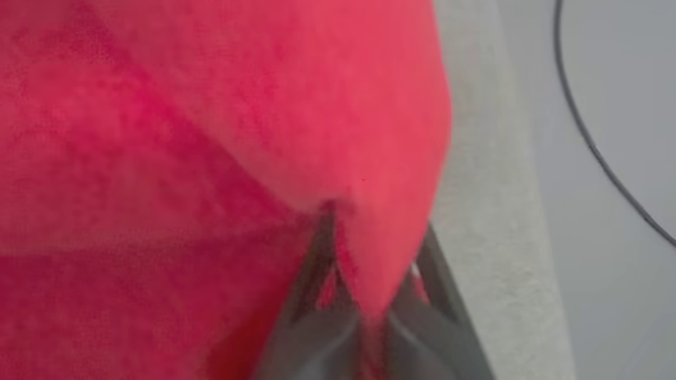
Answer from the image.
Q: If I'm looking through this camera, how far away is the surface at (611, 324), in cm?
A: 57.6 cm
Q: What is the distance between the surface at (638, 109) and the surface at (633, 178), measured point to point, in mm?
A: 67 mm
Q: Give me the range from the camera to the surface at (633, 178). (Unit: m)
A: 0.579 m
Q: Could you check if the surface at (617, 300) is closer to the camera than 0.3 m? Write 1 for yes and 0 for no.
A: 0
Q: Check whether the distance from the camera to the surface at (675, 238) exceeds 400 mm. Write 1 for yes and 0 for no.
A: 1
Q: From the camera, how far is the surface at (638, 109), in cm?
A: 58.5 cm
